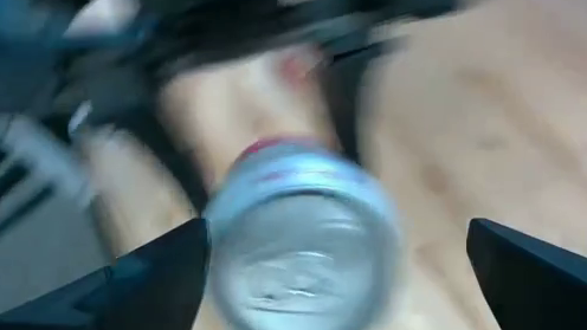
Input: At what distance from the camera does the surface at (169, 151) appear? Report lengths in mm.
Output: 156 mm.
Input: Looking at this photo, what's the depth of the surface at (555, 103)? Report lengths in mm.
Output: 369 mm.
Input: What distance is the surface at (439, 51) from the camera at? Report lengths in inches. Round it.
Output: 17 in.
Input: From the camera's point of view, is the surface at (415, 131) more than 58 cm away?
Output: No.
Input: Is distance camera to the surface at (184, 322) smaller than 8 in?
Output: Yes.
